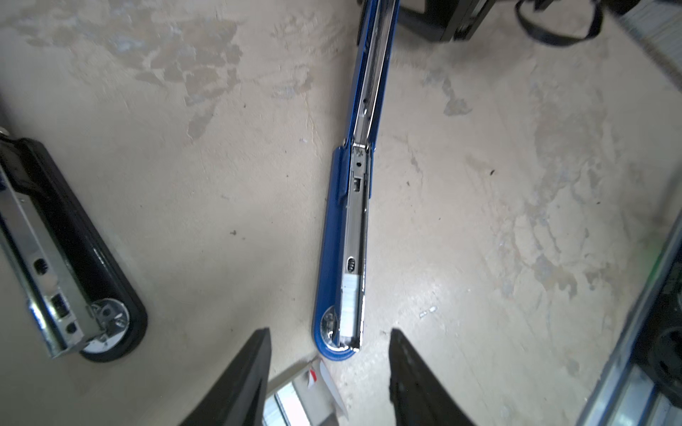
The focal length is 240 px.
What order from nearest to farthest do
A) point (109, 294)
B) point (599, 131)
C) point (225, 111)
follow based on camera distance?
1. point (109, 294)
2. point (225, 111)
3. point (599, 131)

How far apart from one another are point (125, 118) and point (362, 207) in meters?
0.19

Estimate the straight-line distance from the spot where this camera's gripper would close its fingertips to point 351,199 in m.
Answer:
0.10

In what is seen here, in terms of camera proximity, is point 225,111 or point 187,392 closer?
point 187,392

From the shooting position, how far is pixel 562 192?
246 millimetres

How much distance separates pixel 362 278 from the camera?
0.16 m

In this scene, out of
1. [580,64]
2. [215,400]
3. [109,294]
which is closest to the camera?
[215,400]

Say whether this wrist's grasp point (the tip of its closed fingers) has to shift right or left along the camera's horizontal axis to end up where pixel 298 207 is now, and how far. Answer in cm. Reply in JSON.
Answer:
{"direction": "left", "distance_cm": 2.2}

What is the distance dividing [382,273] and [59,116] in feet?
0.88

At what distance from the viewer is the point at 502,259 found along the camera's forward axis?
21.6cm

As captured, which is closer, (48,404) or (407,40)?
(48,404)

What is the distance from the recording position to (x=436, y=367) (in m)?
0.18

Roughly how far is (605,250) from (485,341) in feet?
0.55

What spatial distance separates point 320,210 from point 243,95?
0.12m

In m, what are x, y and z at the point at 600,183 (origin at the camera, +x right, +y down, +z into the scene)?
(0.297, -0.022, 0.259)

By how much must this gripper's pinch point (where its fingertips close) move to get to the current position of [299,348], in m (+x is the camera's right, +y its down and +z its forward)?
(-0.019, 0.044, 0.076)

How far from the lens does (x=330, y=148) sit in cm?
21.0

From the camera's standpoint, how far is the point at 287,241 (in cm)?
18.6

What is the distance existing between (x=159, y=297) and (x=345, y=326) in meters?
0.13

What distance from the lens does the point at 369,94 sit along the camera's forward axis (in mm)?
194

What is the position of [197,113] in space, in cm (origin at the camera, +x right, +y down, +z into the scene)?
(-10.6, -7.1, 19.6)

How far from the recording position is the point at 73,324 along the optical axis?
129 millimetres

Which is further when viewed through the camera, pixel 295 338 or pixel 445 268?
pixel 445 268

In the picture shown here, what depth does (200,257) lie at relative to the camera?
0.566ft

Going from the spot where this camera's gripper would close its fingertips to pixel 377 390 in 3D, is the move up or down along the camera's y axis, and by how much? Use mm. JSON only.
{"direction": "down", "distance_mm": 75}

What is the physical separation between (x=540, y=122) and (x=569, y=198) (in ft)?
0.27

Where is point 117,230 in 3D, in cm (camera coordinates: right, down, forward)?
(-14.7, 1.7, 16.7)
